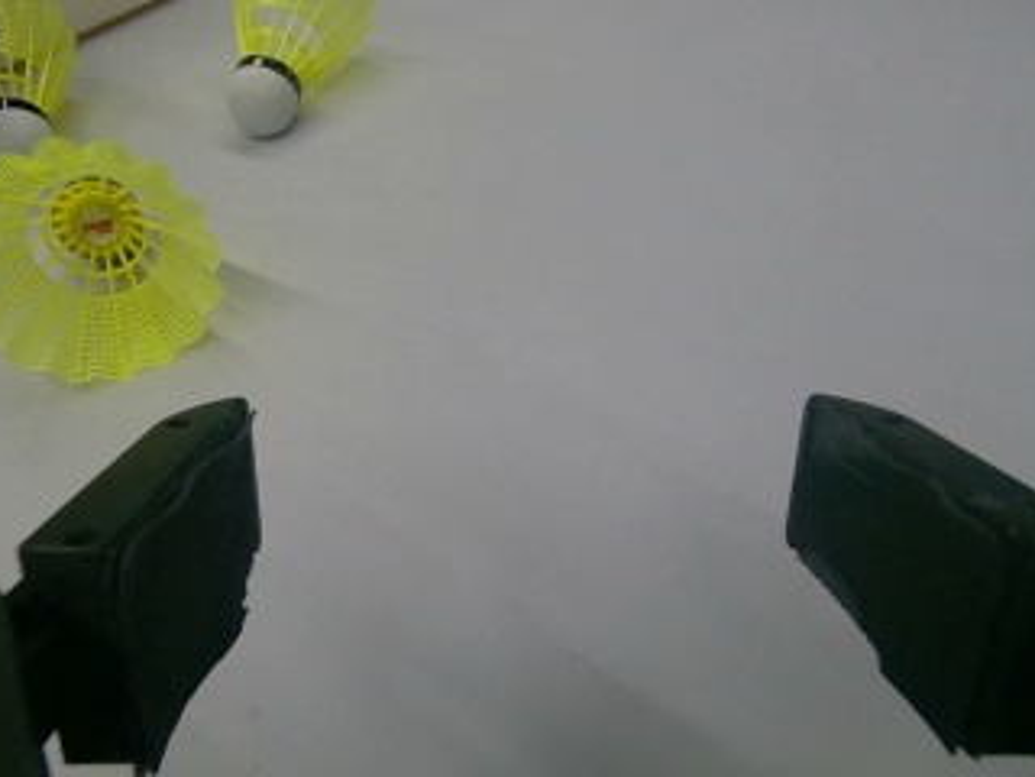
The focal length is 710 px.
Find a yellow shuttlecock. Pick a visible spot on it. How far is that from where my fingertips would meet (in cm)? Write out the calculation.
Where the fingertips would meet: pixel (520, 429), depth ≈ 11.2 cm
Yellow shuttlecock: pixel (79, 247), depth ≈ 20.7 cm
Ahead = object depth − fingertip depth = 20.7 − 11.2 = 9.5 cm
Right of the fingertips ≈ -12.3 cm
Down from the fingertips ≈ -4.8 cm
Straight-line distance = √(ahead² + right² + down²) = √(9.5² + (-12.3)² + (-4.8)²) = 16.3 cm
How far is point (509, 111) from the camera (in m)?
0.280
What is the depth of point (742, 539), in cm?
14.6
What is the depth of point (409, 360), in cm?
19.1
